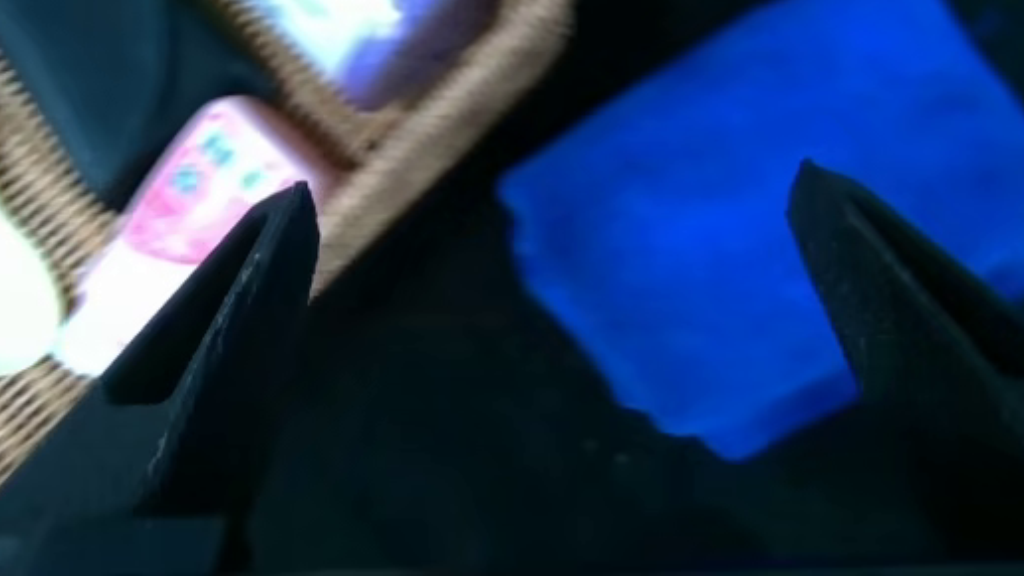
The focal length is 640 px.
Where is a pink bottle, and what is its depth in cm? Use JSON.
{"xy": [239, 155], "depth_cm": 21.1}
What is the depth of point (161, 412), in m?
0.072
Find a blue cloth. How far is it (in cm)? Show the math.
Pixel: (846, 80)
Edge pixels: (579, 342), (1002, 83)
Apparent span = sqrt((1002 - 579)^2 + (342 - 83)^2) = 496 px
Actual span: about 15.4 cm
Depth = focal length * actual span / apparent span = 640 * 15.4 / 496 = 19.9 cm
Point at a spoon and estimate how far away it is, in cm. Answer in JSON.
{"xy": [8, 304], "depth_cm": 24.9}
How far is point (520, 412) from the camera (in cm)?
24.4
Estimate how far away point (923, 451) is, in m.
0.082
